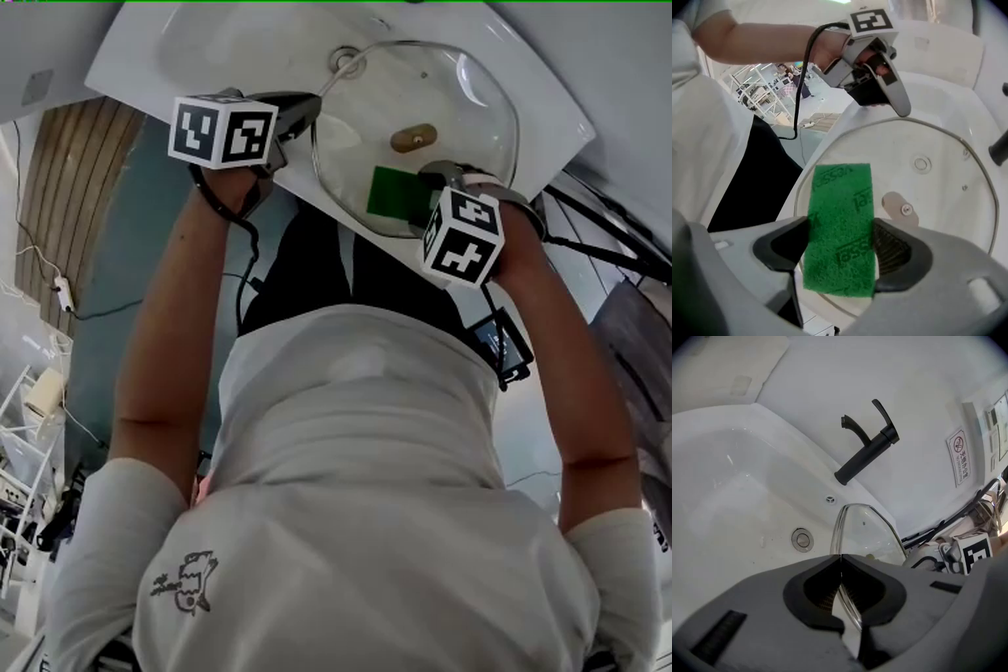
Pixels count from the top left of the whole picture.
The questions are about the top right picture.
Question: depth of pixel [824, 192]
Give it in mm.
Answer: It's about 99 mm away.

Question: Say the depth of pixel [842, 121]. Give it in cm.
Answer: 20 cm.

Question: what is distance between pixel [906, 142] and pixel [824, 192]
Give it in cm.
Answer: approx 30 cm

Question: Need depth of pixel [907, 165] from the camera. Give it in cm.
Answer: I'd say 25 cm.

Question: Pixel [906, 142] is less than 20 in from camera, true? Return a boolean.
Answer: true

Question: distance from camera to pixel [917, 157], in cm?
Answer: I'd estimate 24 cm.

